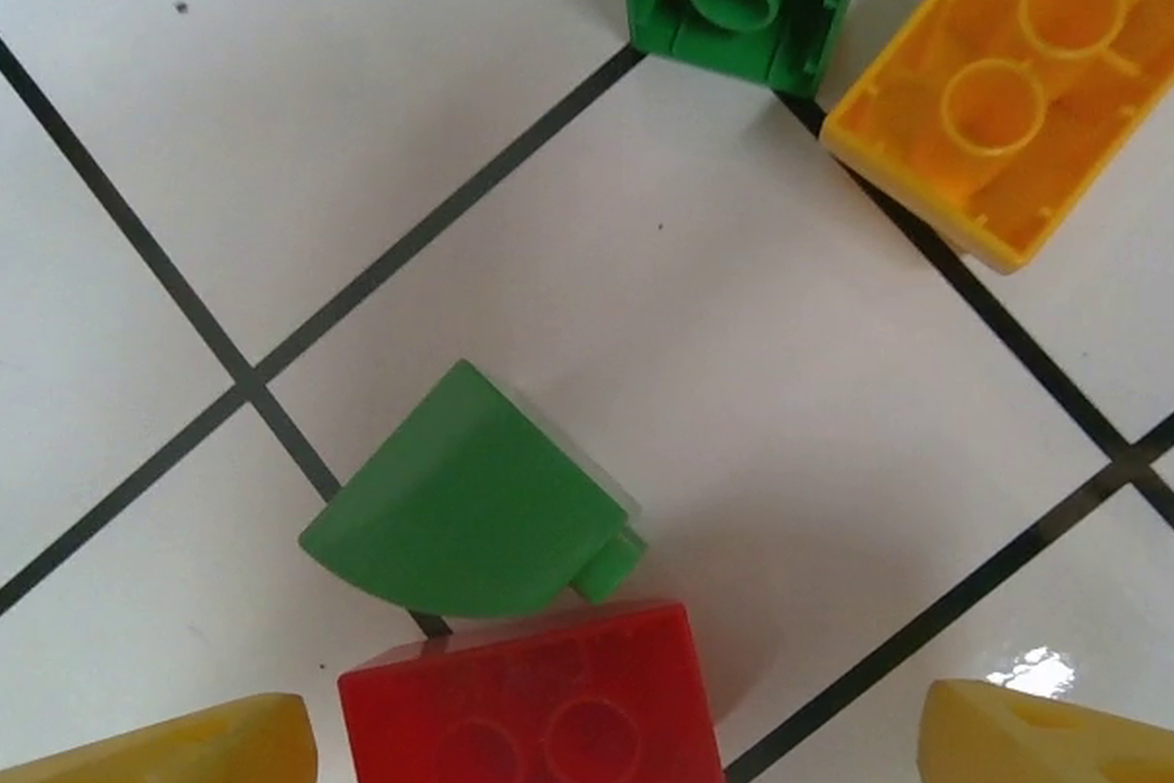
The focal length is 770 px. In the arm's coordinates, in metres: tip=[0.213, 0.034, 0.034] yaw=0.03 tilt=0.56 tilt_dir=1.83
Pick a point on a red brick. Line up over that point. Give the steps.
Red brick: at (537, 749)
Going straight down, the gripper lands at: (617, 721)
Offset right in the image ≈ -0.010 m
Offset up in the image ≈ -0.004 m
Image right, in the arm's axes = (cos(yaw), sin(yaw)) = (cos(0.03), sin(0.03)) = (1.000, 0.030)
Image up, in the arm's axes = (-sin(yaw), cos(yaw)) = (-0.030, 1.000)
Move = offset right × image right + offset up × image up = -0.010 × (1.000, 0.030) + (-0.004) × (-0.030, 1.000) = (-0.010, -0.004) m
Target = tip + move = (0.213, 0.034) + (-0.010, -0.004) = (0.203, 0.030) m
Length of the move = √((-0.010)² + (-0.004)²) = 0.011 m
Already lined up (within 0.02 m)? 0.011 < 0.02, so yes
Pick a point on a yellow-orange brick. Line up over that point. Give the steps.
Yellow-orange brick: at (1014, 101)
Going straight down, the gripper lands at: (617, 721)
Offset right in the image ≈ 0.052 m
Offset up in the image ≈ 0.078 m
Image right, in the arm's axes = (cos(yaw), sin(yaw)) = (cos(0.03), sin(0.03)) = (1.000, 0.030)
Image up, in the arm's axes = (-sin(yaw), cos(yaw)) = (-0.030, 1.000)
Move = offset right × image right + offset up × image up = 0.052 × (1.000, 0.030) + 0.078 × (-0.030, 1.000) = (0.050, 0.080) m
Target = tip + move = (0.213, 0.034) + (0.050, 0.080) = (0.263, 0.114) m
Length of the move = √(0.050² + 0.080²) = 0.094 m
Already lined up (within 0.02 m)? 0.094 ≥ 0.02, so no
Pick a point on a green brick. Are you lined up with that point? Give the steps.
Green brick: at (742, 24)
Going straight down, the gripper lands at: (617, 721)
Offset right in the image ≈ 0.019 m
Offset up in the image ≈ 0.098 m
Image right, in the arm's axes = (cos(yaw), sin(yaw)) = (cos(0.03), sin(0.03)) = (1.000, 0.030)
Image up, in the arm's axes = (-sin(yaw), cos(yaw)) = (-0.030, 1.000)
Move = offset right × image right + offset up × image up = 0.019 × (1.000, 0.030) + 0.098 × (-0.030, 1.000) = (0.016, 0.099) m
Target = tip + move = (0.213, 0.034) + (0.016, 0.099) = (0.229, 0.133) m
Length of the move = √(0.016² + 0.099²) = 0.100 m
Lined up (within 0.02 m)? 0.100 ≥ 0.02, so no
